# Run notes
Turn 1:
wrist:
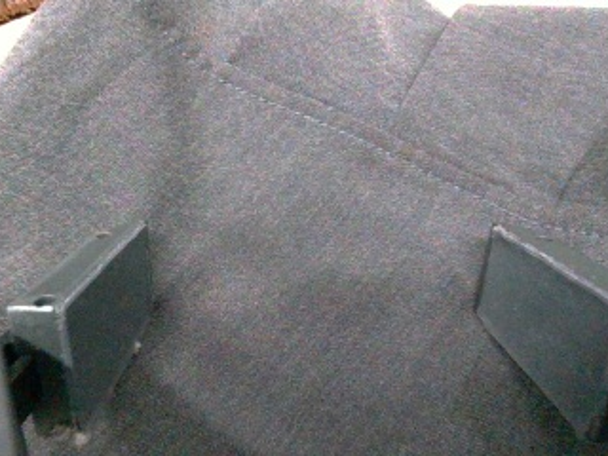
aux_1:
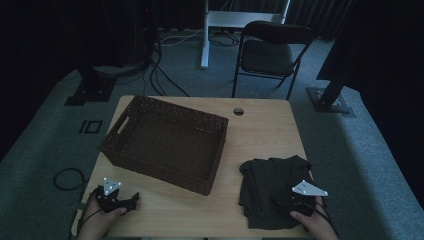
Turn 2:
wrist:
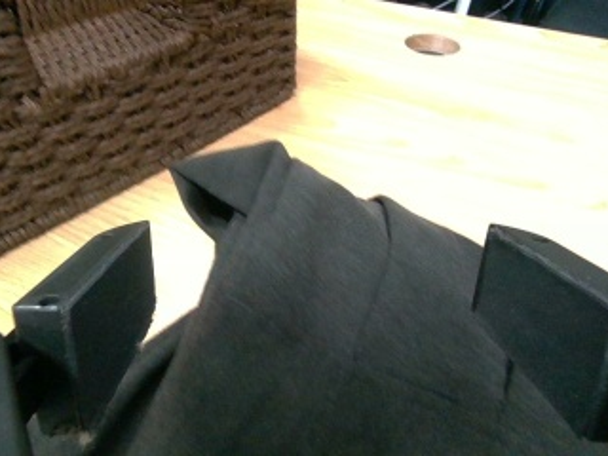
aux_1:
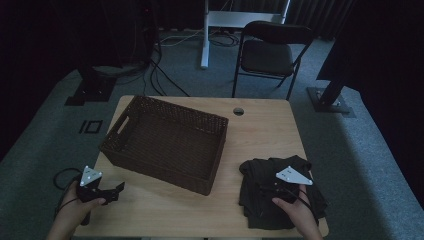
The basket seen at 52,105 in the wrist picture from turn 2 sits eighteen centimetres from the camera.
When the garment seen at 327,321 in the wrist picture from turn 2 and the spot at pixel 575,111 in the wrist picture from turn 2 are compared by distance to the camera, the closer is the garment seen at 327,321 in the wrist picture from turn 2.
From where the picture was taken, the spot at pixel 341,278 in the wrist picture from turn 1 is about eleven centimetres away.
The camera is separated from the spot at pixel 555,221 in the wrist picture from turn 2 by twenty-three centimetres.
